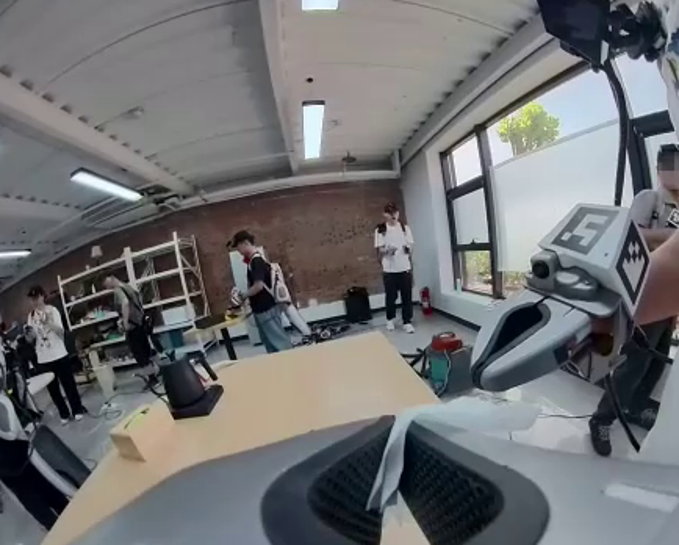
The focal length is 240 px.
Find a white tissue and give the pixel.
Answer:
(432, 420)

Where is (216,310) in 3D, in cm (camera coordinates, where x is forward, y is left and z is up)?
(416.6, 223.7, -64.0)

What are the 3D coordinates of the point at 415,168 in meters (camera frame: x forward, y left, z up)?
(3.723, -1.206, 1.786)

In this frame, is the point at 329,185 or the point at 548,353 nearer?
the point at 548,353

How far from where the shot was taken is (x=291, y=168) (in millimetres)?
3832

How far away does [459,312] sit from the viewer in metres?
2.98

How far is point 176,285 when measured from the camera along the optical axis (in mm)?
3966

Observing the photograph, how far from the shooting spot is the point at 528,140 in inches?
71.07

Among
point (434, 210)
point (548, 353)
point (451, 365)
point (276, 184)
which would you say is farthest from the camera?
point (276, 184)

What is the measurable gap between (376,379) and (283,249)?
149.16 inches

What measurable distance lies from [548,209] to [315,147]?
2.66 metres

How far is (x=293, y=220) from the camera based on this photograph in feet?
13.92

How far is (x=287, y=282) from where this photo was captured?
4.29m

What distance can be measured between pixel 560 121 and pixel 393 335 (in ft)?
10.18

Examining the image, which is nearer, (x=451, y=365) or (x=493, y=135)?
(x=451, y=365)

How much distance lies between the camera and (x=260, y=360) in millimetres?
1065

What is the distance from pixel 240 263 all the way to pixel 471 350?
3358mm

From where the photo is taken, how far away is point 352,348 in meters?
1.01
